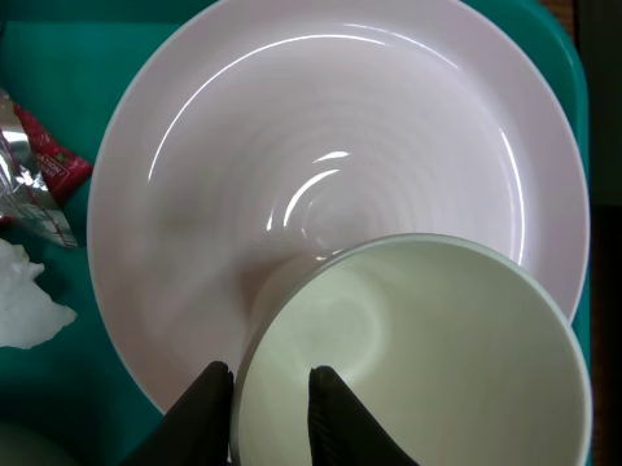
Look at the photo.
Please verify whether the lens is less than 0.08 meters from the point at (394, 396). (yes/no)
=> No.
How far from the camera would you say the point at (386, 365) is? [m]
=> Approximately 0.149 meters.
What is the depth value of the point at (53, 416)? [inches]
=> Approximately 6.0 inches.
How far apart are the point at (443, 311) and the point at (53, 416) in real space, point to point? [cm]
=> Approximately 14.7 centimeters.
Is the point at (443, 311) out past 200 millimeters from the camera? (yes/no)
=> No.
